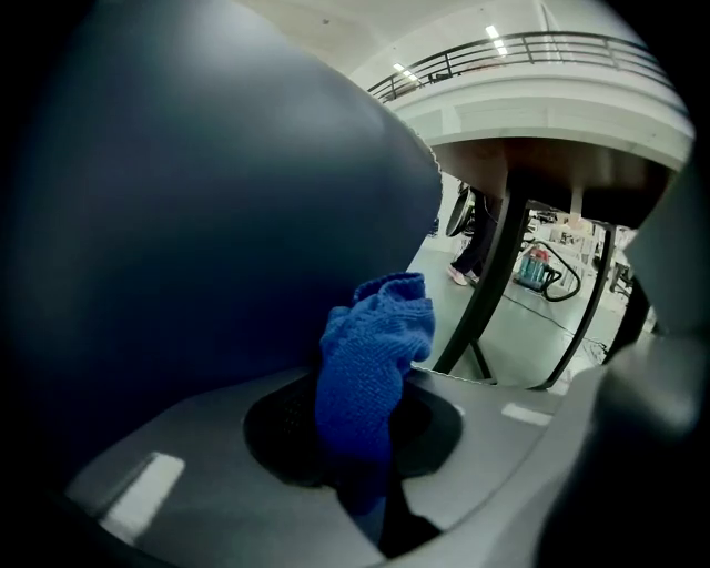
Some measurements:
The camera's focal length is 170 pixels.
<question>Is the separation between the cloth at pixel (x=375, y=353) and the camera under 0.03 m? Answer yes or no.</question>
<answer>No.</answer>
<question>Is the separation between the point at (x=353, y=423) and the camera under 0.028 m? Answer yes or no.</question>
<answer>No.</answer>
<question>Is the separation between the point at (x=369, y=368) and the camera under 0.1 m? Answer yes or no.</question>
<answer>Yes.</answer>
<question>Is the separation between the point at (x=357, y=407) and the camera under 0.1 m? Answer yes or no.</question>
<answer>Yes.</answer>
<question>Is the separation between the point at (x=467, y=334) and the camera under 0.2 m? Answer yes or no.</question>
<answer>No.</answer>
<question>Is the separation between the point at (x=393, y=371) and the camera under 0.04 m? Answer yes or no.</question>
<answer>No.</answer>
